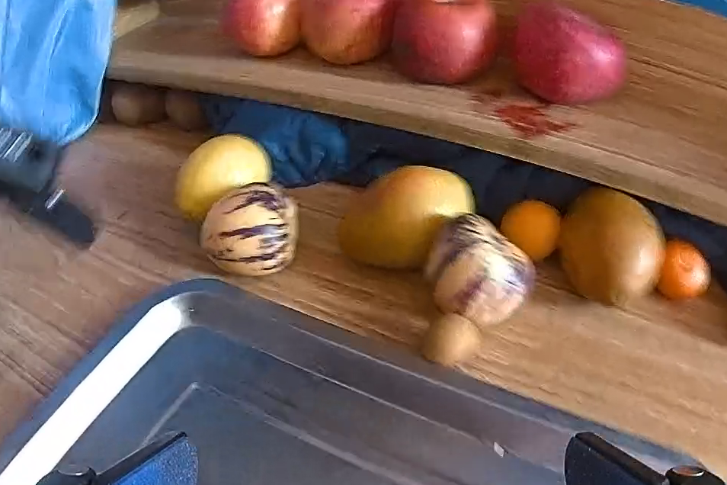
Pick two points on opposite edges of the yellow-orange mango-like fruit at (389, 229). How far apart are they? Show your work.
Real span: about 6.9 cm
Edges: (359, 263), (444, 170)
Apparent span = sqrt((444 - 359)^2 + (263 - 170)^2) = 126 px
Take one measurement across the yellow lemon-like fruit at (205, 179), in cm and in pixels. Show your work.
Real span: about 6.2 cm
Edges: (174, 198), (261, 147)
Apparent span = sqrt((261 - 174)^2 + (198 - 147)^2) = 101 px
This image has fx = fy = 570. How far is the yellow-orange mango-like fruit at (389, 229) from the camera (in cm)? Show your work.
Distance from the camera = focal length * real span / apparent span = 570 * 6.9 / 126 = 31.2 cm
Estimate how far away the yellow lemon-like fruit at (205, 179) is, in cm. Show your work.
Distance from the camera = focal length * real span / apparent span = 570 * 6.2 / 101 = 35.0 cm
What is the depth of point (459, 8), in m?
0.31
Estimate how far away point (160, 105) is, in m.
0.45
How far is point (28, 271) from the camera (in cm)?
33.2
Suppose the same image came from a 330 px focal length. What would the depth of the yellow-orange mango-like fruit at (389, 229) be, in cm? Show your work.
Distance from the camera = focal length * real span / apparent span = 330 * 6.9 / 126 = 18.1 cm
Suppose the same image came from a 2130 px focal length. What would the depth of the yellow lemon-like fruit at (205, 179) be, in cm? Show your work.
Distance from the camera = focal length * real span / apparent span = 2130 * 6.2 / 101 = 130.8 cm
